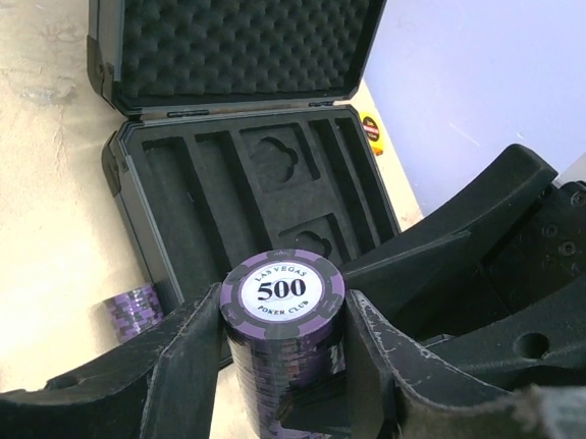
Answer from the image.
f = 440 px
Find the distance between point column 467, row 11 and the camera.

roughly 622mm

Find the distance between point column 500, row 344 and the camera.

roughly 131mm

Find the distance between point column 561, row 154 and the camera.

roughly 610mm

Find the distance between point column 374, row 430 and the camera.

roughly 84mm

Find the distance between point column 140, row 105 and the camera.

roughly 354mm

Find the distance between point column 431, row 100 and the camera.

roughly 700mm

